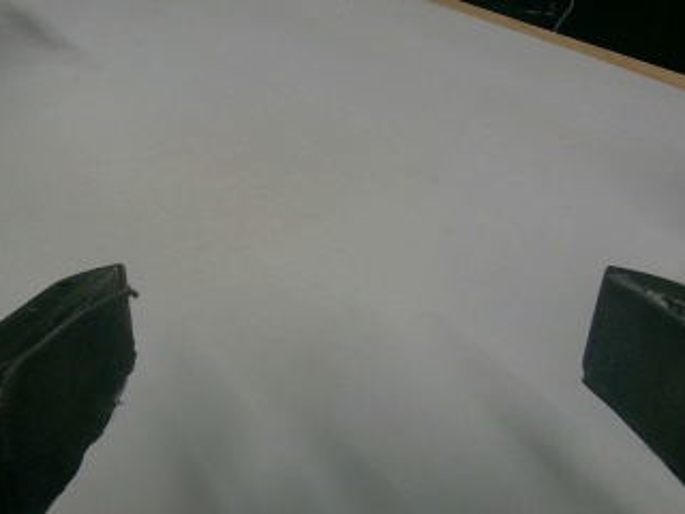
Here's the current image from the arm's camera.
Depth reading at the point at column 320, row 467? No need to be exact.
134 millimetres.
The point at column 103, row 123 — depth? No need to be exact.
255 millimetres.
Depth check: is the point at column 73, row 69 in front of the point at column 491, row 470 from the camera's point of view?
No.
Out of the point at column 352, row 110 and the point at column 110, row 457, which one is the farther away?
The point at column 352, row 110.
